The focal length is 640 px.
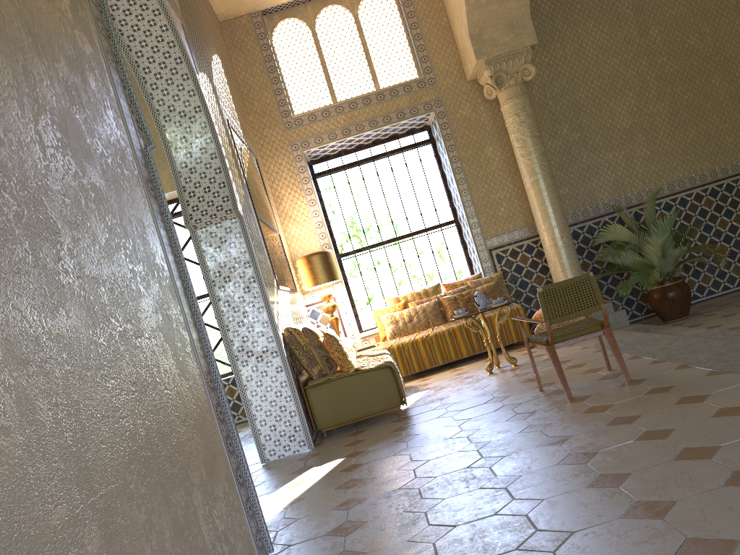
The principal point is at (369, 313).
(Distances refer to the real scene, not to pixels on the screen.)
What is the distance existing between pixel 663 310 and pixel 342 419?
672 centimetres

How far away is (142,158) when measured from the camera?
453 centimetres

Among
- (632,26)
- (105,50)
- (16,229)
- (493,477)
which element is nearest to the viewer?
(16,229)

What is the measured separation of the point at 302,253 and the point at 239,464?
881cm

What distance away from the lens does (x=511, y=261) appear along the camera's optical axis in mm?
13135

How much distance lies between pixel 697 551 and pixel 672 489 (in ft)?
2.59

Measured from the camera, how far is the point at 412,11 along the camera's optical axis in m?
13.1

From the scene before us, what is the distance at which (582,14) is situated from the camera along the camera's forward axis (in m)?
13.1

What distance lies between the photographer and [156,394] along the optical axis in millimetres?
3450

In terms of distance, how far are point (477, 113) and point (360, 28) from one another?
3017mm

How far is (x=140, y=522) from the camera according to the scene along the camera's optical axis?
2807mm

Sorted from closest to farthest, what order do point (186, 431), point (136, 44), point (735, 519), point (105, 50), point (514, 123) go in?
1. point (735, 519)
2. point (186, 431)
3. point (105, 50)
4. point (136, 44)
5. point (514, 123)

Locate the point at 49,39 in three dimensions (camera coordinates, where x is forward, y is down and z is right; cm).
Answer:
(347, -149, -174)

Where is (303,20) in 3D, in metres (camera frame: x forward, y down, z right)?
(13.33, -6.10, -1.38)

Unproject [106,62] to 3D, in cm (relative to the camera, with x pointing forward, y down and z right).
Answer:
(437, -171, -180)

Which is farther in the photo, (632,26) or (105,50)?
(632,26)

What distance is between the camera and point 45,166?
2946 mm

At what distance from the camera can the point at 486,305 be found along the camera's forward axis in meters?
9.94

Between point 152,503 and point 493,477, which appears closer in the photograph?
point 152,503

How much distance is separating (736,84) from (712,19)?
1403 millimetres

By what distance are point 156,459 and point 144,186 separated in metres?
2.05

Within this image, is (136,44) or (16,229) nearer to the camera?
(16,229)

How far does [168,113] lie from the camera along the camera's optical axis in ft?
26.1
